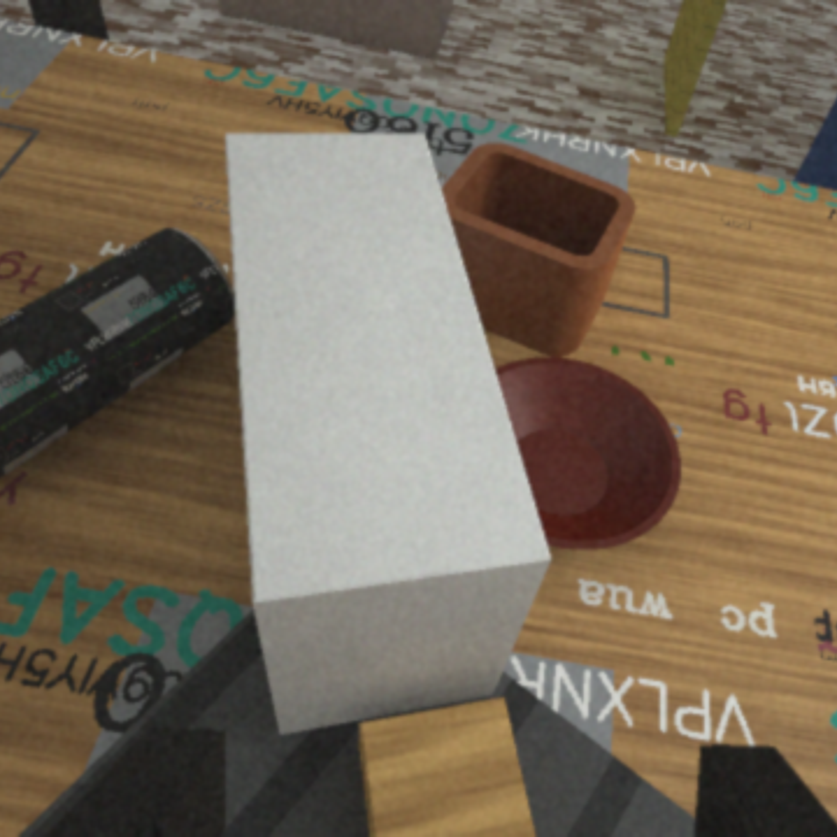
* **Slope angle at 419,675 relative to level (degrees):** 90
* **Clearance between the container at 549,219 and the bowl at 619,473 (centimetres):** 2.6
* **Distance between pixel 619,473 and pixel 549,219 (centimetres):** 15.7
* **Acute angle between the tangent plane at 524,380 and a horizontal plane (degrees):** 41
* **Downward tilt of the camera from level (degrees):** 53
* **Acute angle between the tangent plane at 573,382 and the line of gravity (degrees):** 49
